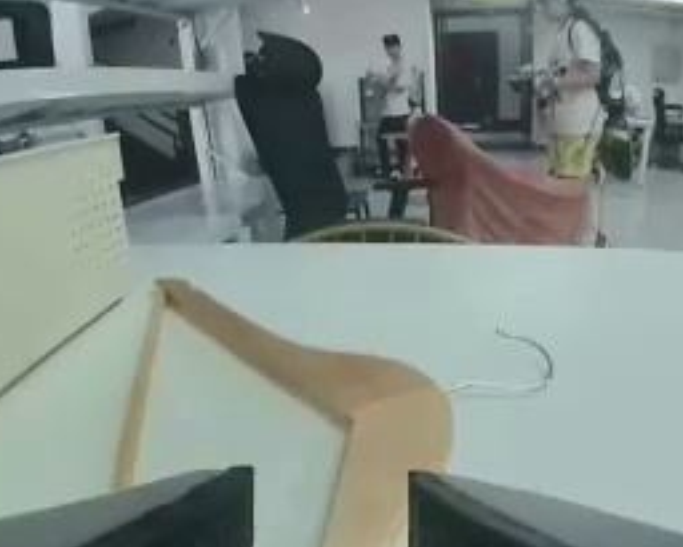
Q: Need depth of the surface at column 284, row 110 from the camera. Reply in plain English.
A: It's 114.0 centimeters away.
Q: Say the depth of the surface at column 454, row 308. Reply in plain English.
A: Roughly 28.8 centimeters.
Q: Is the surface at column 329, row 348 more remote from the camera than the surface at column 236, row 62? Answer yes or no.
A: No
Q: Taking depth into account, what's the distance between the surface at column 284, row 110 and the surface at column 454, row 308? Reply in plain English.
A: Looks like 102.3 centimeters.
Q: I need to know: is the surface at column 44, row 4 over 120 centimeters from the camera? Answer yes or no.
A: No
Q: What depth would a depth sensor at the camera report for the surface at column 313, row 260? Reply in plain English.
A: The camera is 39.5 centimeters from the surface at column 313, row 260.
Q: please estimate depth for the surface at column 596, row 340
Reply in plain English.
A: It's roughly 23.2 centimeters from the lens.
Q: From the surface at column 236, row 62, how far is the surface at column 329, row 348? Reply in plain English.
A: Around 204.5 centimeters, point to point.
